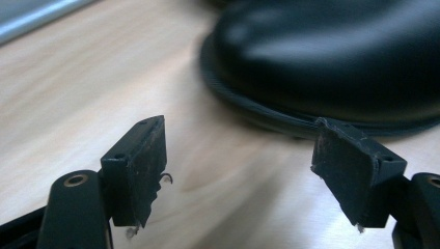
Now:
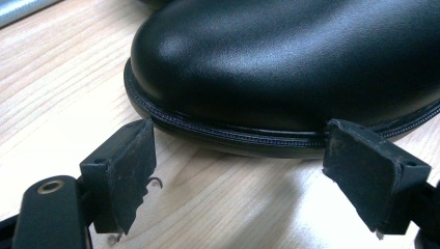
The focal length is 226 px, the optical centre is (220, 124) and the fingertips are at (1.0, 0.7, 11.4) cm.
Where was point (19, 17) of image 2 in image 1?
[81, 5]
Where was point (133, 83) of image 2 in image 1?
[206, 62]
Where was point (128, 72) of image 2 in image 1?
[205, 53]
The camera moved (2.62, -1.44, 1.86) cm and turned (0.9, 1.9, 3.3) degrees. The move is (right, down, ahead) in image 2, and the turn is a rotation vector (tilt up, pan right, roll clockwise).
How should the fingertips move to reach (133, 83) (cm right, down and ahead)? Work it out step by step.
Same point in image 1: (206, 62)
Lens distortion: small
Corrected for the turn = (206, 62) rotated by (-0.9, -1.9, -3.3) degrees = (195, 67)
Disparity in x = 195 - 133 = 62 px
Pixels from centre = 195 - 220 = -25 px
Depth = (focal length * move right - pixels from centre * move ahead) / disparity = (226 * 2.62 - (-25) * 1.86) / 62 = (592.12 - (-46.5)) / 62 = 638.62 / 62 = 10.3 cm
Right of the camera = (x - centre x) * depth / focal length = (133 - 220) * 10.3 / 226 = -4.0 cm
Down from the camera = (y - centre y) * depth / focal length = (83 - 124) * 10.3 / 226 = -1.9 cm
Offset = (right, down, depth) - fingertips = (-4.0, -1.9, 10.3) - (1.0, 0.7, 11.4) = (-5.0, -2.6, -1.1) cm
Would the fingertips close on that exact spot? no
